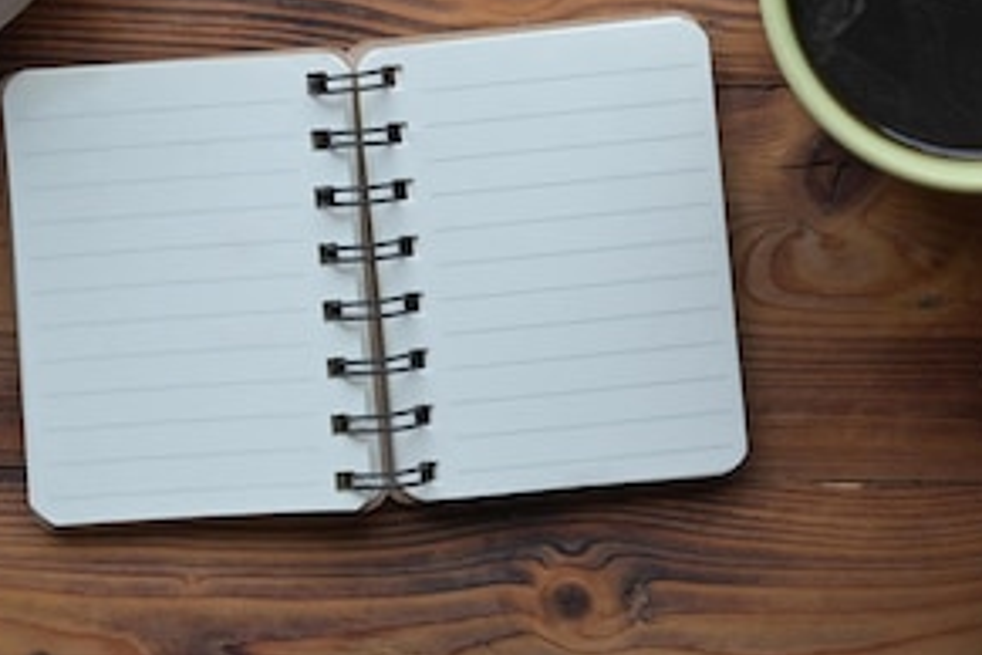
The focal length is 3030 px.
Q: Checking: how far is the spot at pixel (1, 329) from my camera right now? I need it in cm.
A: The depth is 68.9 cm.
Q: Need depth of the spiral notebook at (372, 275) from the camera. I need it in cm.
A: Approximately 68.2 cm.
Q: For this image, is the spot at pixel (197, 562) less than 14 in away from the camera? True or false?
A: false
